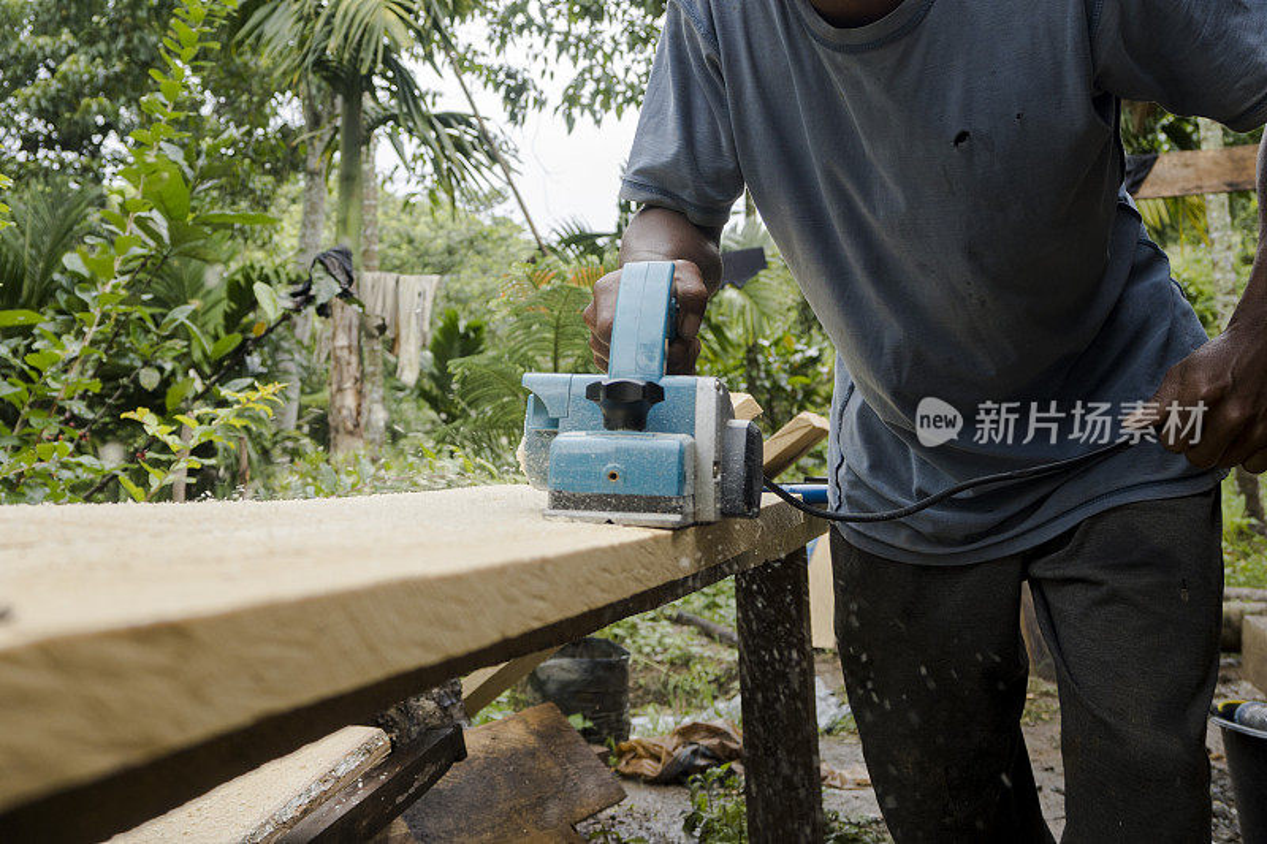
the depth at the dark trousers? Answer in feet. Return JSON.
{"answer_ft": 4.6}
How much more remote from the camera is the plastic bucket at column 588, row 686 than the spot at column 878, row 186? Answer in feet. Return JSON.
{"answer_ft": 4.6}
I need to know: is the spot at column 135, row 703 nearer the camera than the power tool cord is? Return JSON.
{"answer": true}
Tell me how far into the scene the spot at column 1050, row 534 sits, measured from the camera. Answer in feet. Return JSON.
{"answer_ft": 4.8}
Q: distance between the dark trousers at column 1101, row 664 and the power tool cord at column 952, row 488? Answer in feet. Return JSON.
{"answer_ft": 0.8}
What's the depth of the spot at column 214, row 621 in this frame? Answer in feet. Return JSON.
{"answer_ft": 2.5}
The spot at column 135, row 703 to the plastic bucket at column 588, row 686, how far? Answer in feet. Return JSON.
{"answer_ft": 7.1}
